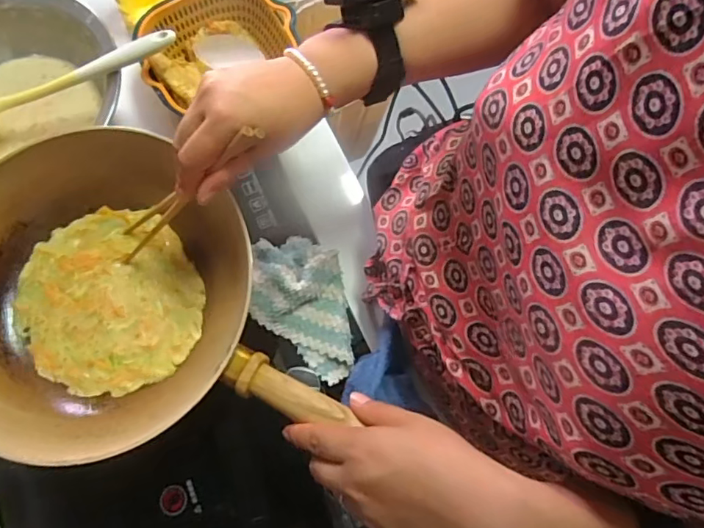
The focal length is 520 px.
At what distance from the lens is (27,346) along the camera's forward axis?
1.568ft

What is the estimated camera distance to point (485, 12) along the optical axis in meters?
0.40

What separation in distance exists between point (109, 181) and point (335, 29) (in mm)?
270

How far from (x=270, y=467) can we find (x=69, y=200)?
1.439 feet

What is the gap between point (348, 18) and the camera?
370 mm

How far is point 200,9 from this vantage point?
2.037ft

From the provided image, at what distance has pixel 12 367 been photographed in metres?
0.47

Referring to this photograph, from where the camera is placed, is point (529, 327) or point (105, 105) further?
point (105, 105)

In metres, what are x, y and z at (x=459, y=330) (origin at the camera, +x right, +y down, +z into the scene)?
(0.079, 0.049, 0.404)

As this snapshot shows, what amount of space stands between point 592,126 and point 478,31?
0.18 meters

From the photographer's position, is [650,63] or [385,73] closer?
[650,63]

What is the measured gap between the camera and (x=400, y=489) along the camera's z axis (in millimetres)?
338

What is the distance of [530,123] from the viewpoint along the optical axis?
0.30m

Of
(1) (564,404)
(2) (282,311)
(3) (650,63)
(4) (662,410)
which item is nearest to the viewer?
(3) (650,63)

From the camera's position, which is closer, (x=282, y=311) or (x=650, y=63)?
(x=650, y=63)

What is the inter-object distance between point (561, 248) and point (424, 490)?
0.546 feet

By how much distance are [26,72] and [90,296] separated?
0.35 metres

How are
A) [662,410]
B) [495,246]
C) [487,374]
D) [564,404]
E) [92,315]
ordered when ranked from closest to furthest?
[662,410] < [564,404] < [495,246] < [487,374] < [92,315]

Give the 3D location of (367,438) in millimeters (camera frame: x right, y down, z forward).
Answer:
(9, 113, 355)

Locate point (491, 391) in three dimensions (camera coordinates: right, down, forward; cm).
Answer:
(9.9, 9.0, 39.3)

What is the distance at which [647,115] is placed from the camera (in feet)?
0.80

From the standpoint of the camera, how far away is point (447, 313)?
412 millimetres

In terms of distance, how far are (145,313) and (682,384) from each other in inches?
16.31
